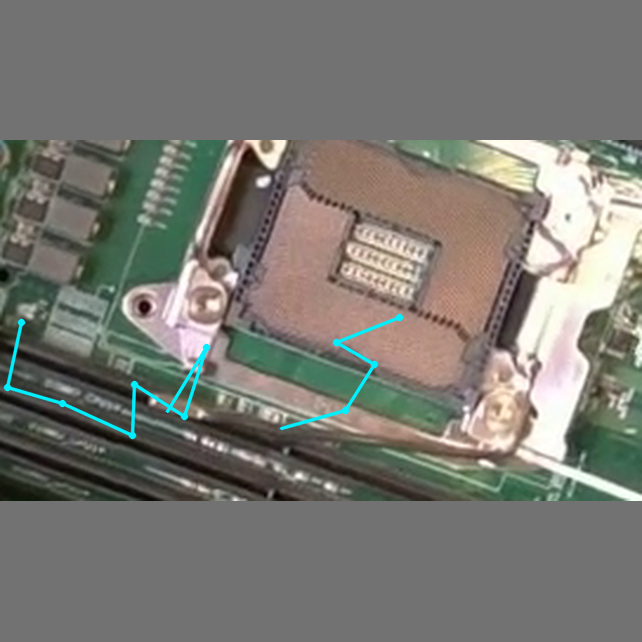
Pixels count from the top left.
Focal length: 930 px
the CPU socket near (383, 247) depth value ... 21cm
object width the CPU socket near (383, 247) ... 6cm
